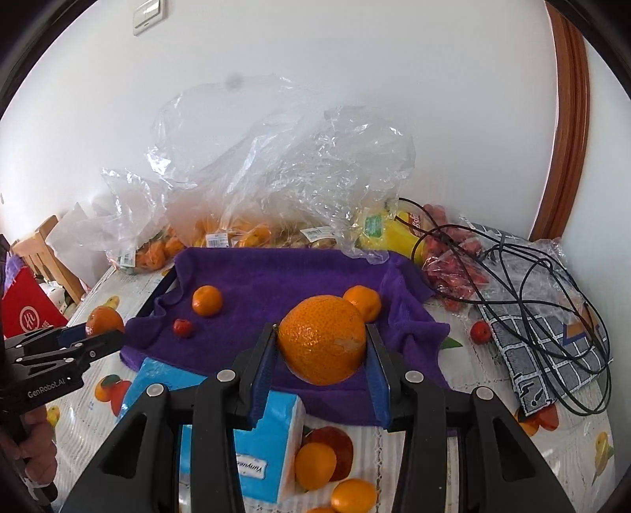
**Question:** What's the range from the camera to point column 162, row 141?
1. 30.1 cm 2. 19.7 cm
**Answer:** 2. 19.7 cm

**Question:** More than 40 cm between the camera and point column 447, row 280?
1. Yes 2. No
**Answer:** 2. No

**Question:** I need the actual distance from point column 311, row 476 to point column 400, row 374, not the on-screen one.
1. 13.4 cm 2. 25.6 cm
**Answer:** 1. 13.4 cm

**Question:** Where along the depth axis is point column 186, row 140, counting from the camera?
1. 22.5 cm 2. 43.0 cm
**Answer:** 1. 22.5 cm

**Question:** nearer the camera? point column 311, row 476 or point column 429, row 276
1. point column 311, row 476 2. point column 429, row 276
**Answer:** 1. point column 311, row 476

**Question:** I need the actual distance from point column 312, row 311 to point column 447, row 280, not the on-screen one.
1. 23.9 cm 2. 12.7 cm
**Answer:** 1. 23.9 cm

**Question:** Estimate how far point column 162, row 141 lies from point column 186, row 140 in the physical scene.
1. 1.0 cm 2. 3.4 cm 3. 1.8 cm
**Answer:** 2. 3.4 cm

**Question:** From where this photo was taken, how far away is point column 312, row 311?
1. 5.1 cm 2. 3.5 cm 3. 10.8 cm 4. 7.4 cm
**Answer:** 3. 10.8 cm

